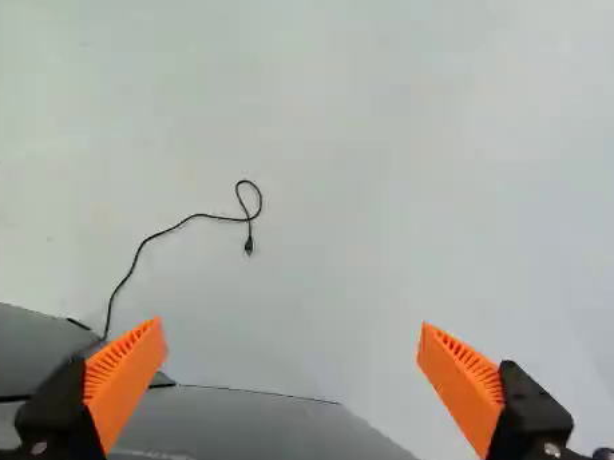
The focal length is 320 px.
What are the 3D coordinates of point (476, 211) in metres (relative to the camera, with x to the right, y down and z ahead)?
(0.609, -0.060, 1.182)

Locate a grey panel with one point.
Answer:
(244, 439)

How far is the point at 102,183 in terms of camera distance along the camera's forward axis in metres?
1.18

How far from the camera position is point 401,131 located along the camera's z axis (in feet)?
4.35

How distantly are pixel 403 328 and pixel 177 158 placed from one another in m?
1.01

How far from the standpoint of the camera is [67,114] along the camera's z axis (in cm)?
131.1

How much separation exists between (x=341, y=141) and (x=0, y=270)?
1.28m

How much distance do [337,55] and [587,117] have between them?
3.521 ft

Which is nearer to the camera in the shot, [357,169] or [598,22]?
[357,169]

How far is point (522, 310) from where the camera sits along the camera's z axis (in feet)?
3.38

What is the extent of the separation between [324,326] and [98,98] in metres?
1.31

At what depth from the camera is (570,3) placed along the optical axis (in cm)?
173.0

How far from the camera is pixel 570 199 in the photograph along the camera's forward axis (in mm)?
1216

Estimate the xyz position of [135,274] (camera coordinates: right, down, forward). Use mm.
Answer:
(-563, 150, 1032)

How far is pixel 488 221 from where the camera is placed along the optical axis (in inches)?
45.96

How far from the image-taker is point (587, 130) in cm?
136.1

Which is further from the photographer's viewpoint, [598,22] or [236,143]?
[598,22]

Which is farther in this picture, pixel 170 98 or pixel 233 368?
pixel 170 98
